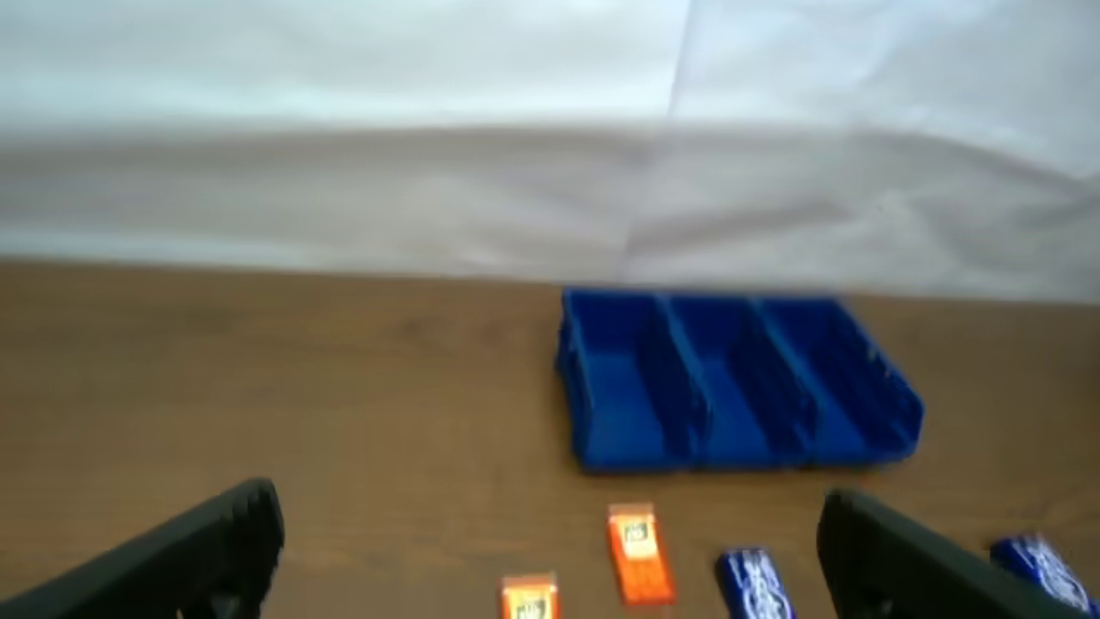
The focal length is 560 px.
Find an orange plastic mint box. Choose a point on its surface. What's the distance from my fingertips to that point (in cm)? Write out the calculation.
Where the fingertips would meet: at (539, 517), depth ~ 9.6 cm
Orange plastic mint box: at (631, 521), depth ~ 42.5 cm
Ahead = object depth - fingertip depth = 42.5 - 9.6 = 32.9 cm
Right of the fingertips ~ 7.1 cm
Down from the fingertips ~ 12.5 cm
Straight-line distance = sqrt(ahead**2 + right**2 + down**2) = sqrt(32.9**2 + 7.1**2 + 12.5**2) = 35.9 cm
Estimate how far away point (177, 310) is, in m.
0.559
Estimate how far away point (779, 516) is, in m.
0.458
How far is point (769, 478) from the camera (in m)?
0.487
